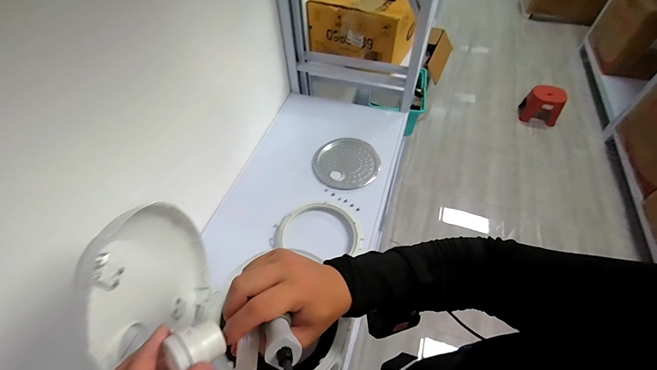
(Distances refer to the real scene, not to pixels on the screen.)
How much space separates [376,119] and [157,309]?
85.1 centimetres

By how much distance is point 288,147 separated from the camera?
0.97 m

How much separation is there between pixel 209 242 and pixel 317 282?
21.66 inches

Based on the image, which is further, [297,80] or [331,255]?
[297,80]

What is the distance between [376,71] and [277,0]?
15.15 inches

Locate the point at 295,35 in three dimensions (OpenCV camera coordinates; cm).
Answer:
(-10.4, -47.8, 97.6)

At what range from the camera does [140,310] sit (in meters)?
0.37

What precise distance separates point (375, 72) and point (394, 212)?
1.16m

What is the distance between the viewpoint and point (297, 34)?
97.8 cm

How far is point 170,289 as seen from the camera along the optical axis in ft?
1.38

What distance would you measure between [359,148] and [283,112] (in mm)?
295

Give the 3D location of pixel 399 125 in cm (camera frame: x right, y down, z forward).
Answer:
(24.1, -20.0, 103.3)

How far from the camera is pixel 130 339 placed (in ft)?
1.09

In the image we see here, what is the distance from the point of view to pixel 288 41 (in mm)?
966

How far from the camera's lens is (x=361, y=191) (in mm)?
816

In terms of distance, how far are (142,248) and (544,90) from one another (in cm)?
280.0

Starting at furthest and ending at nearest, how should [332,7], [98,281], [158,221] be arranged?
[332,7] → [158,221] → [98,281]

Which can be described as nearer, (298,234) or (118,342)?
(118,342)

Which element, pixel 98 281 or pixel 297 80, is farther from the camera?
pixel 297 80

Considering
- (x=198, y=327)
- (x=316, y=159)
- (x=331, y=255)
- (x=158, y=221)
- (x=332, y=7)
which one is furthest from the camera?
(x=332, y=7)

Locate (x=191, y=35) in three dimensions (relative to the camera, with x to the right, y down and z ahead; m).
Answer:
(-0.350, -0.383, 0.780)

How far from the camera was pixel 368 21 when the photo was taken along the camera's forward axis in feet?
3.39

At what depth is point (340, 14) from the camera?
1.05 m
